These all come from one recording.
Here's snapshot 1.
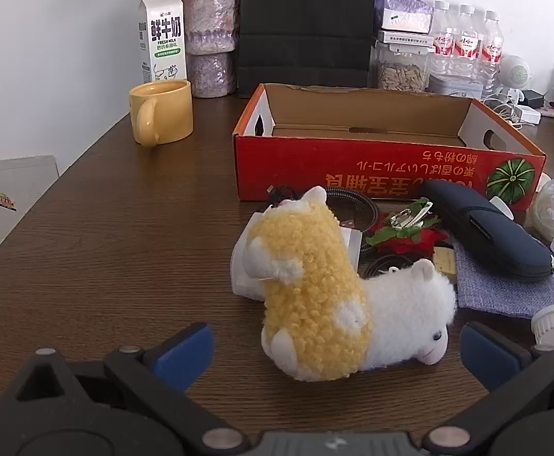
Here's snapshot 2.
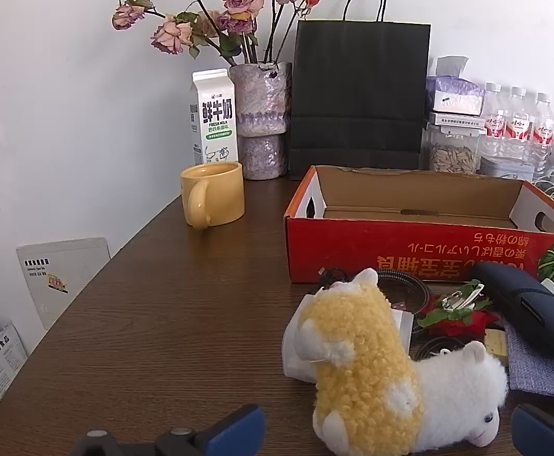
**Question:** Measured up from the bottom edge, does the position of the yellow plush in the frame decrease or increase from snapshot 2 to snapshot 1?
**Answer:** increase

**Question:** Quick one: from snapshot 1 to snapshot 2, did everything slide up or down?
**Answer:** down

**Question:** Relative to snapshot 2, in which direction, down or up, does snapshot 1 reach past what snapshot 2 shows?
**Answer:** down

